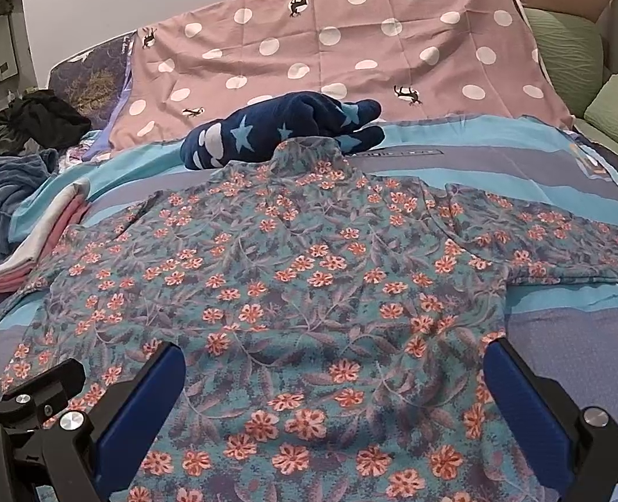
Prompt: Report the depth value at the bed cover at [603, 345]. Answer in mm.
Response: 193 millimetres

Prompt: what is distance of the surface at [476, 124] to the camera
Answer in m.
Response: 0.714 metres

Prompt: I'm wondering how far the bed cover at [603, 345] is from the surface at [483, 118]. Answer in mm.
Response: 695 millimetres

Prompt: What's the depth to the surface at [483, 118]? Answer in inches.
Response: 28.9 inches

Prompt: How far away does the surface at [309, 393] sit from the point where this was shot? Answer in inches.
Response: 8.1 inches

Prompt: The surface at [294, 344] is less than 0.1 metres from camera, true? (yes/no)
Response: no

